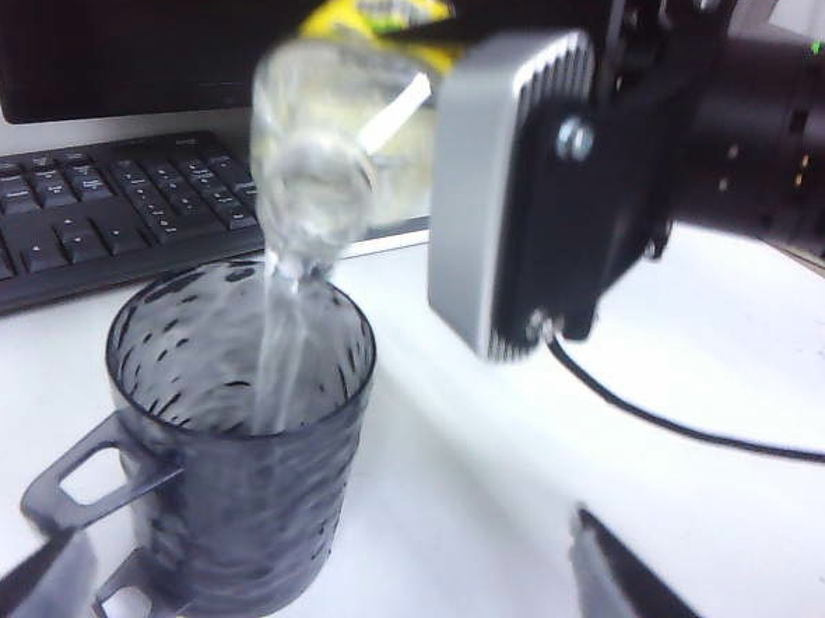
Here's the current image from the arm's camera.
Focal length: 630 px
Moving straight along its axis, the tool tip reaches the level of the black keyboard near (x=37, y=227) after 0.23 m.
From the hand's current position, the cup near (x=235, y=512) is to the left.
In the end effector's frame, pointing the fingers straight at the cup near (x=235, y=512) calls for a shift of 0.03 m left and 0.06 m down.
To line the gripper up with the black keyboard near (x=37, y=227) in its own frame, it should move 0.17 m left and 0.05 m down.
